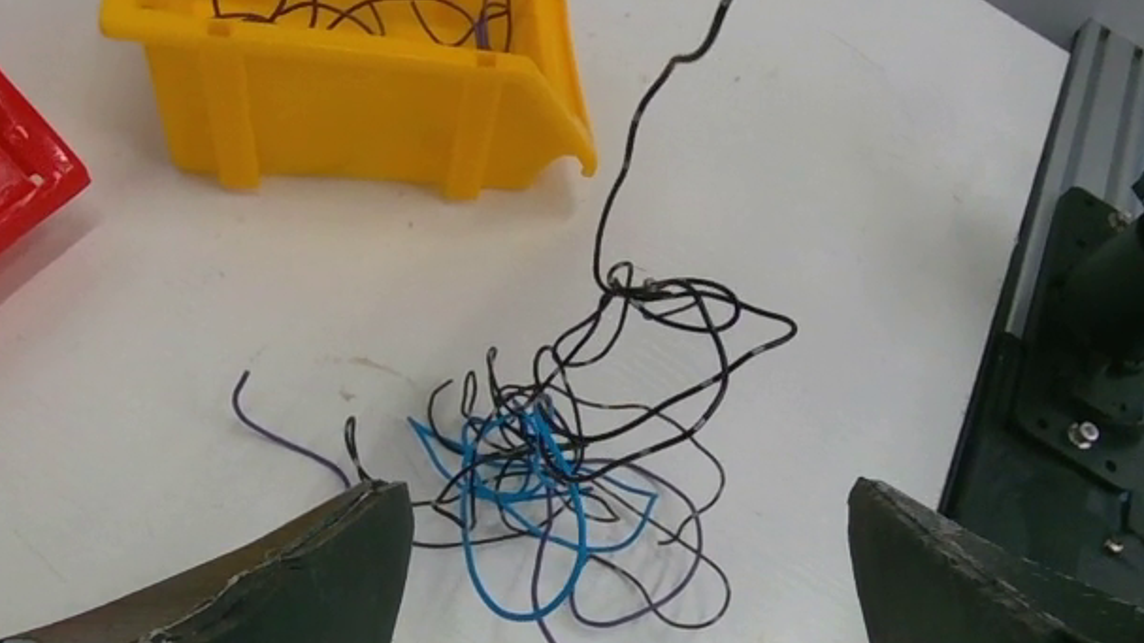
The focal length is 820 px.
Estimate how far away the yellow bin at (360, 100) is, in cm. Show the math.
Physical size ≈ 17.2 cm
Opposite edges: (149, 68), (575, 68)
Apparent size = 575 - 149 = 426 px
Depth = focal length × physical size / apparent size = 820 × 17.2 / 426 = 33.1 cm
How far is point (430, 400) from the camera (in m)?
0.315
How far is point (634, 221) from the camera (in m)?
0.387
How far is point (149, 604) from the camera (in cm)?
8.9
